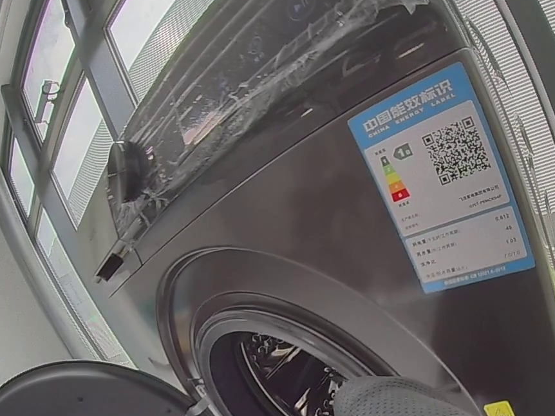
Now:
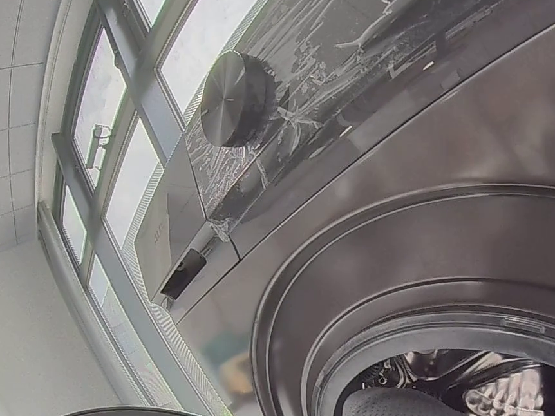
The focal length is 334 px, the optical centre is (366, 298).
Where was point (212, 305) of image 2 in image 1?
[130, 290]
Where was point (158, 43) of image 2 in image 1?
[108, 3]
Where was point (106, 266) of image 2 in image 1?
[53, 219]
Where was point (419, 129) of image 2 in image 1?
[217, 213]
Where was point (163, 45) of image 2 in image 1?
[113, 5]
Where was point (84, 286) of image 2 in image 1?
[31, 237]
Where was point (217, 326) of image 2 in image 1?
[134, 304]
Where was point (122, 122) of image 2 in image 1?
[69, 80]
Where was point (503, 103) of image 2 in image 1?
[251, 207]
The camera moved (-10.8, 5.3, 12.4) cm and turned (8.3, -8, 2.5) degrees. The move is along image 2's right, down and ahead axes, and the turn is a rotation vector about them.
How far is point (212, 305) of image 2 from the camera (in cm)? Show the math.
Same point in image 1: (130, 290)
Lens distortion: too large to triangulate
Depth ≈ 30.4 cm
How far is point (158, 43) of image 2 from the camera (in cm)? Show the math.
Same point in image 1: (108, 3)
Lens distortion: too large to triangulate
Depth ≈ 120.0 cm
